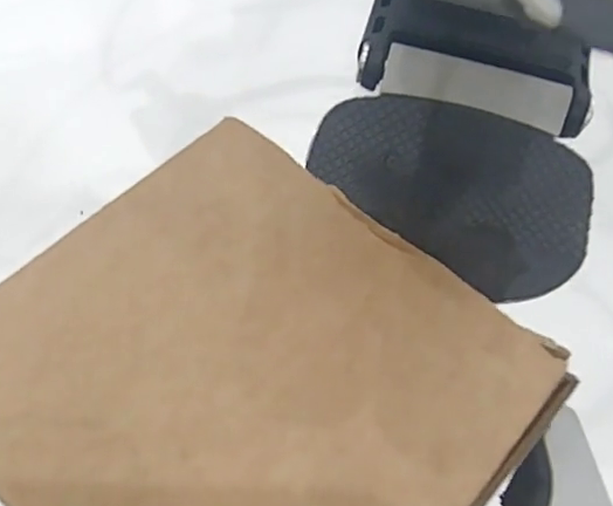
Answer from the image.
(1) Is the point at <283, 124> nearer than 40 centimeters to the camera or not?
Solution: Yes
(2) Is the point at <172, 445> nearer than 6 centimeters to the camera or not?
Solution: No
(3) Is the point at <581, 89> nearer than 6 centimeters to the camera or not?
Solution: No
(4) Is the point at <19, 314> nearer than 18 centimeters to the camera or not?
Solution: Yes
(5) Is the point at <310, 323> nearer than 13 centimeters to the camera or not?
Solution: Yes
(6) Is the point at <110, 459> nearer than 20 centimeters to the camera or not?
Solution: Yes
